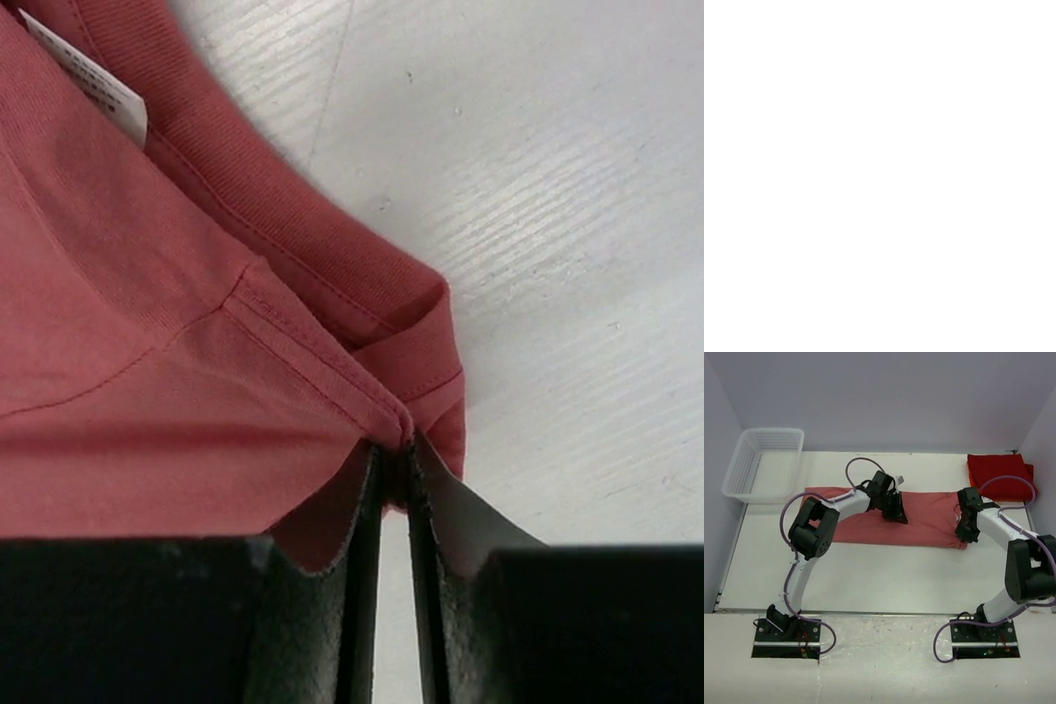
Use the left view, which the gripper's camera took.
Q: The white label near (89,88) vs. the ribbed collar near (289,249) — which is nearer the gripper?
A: The ribbed collar
